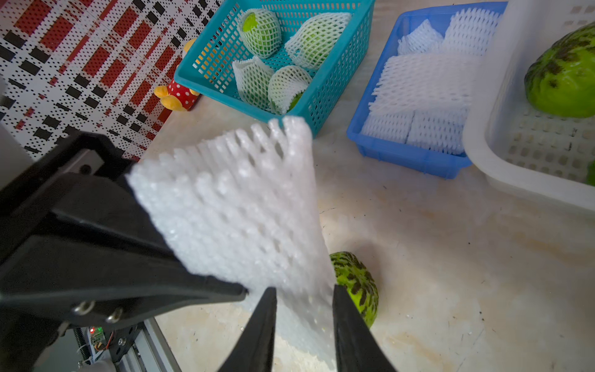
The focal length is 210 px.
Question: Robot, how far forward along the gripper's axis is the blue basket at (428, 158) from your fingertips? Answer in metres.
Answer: The blue basket at (428, 158) is 0.142 metres ahead.

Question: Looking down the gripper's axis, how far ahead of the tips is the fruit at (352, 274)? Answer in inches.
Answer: Around 3.3 inches to go.

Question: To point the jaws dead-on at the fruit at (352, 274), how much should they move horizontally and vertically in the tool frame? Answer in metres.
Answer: Shift 0.050 metres to the right and 0.078 metres down.

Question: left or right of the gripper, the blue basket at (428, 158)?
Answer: For the blue basket at (428, 158), it's right.

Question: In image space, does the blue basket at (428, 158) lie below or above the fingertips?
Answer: The blue basket at (428, 158) appears above the fingertips in the picture.

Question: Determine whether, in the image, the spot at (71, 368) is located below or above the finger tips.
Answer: In the image, the spot at (71, 368) is below the finger tips.

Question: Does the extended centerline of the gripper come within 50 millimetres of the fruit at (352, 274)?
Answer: no

